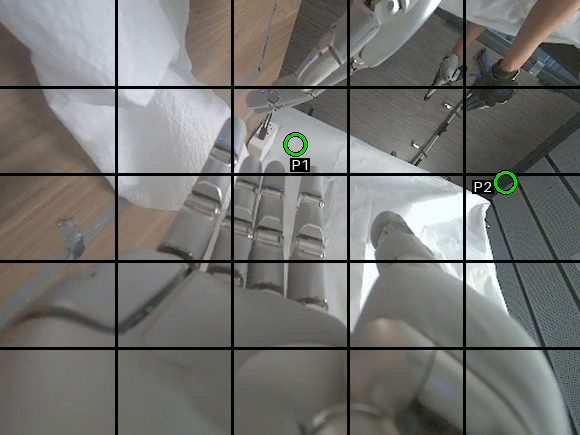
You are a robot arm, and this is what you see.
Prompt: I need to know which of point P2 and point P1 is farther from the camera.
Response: Point P2

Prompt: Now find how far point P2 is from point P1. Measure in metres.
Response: 1.84 meters

